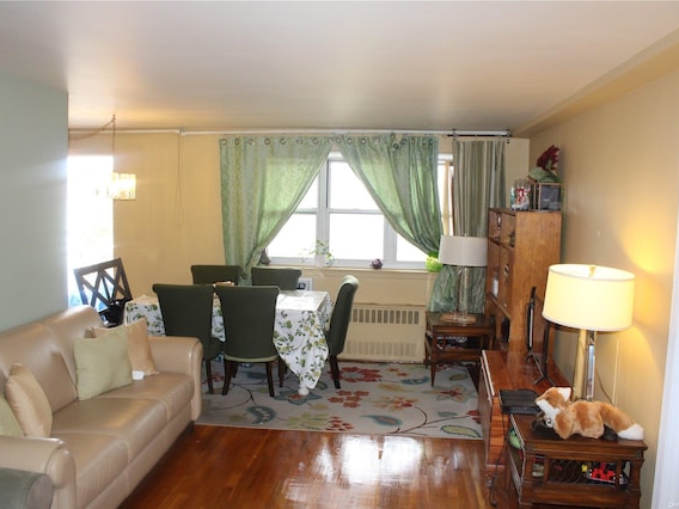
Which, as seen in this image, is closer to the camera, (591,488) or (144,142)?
(591,488)

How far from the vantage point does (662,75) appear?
2.92m

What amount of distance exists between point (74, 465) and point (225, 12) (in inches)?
77.4

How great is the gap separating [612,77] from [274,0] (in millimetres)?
1945

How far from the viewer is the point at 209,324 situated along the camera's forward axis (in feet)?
15.3

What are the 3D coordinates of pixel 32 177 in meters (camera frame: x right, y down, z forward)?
(-1.94, -0.49, 3.66)

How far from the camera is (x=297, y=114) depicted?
16.2ft

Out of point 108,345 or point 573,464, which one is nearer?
point 573,464

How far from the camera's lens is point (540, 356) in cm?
418

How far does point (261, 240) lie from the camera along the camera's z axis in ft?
19.9

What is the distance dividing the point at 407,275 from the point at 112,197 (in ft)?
9.50

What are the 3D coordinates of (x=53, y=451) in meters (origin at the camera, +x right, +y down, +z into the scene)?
(-1.14, 0.78, 2.32)

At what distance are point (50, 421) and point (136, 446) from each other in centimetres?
45

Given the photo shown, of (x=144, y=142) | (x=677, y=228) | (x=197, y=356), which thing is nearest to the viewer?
(x=677, y=228)

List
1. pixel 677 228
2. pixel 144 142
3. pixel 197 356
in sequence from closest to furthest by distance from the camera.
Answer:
1. pixel 677 228
2. pixel 197 356
3. pixel 144 142

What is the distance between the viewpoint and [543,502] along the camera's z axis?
8.90ft

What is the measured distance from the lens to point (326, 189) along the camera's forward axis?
6.20 meters

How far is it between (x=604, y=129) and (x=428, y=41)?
1.70 m

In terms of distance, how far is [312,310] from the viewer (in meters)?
4.75

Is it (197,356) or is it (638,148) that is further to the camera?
(197,356)

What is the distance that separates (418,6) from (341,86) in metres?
1.59

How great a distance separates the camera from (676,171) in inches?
107

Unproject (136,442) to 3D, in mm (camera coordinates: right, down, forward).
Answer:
(-1064, 989, 3055)
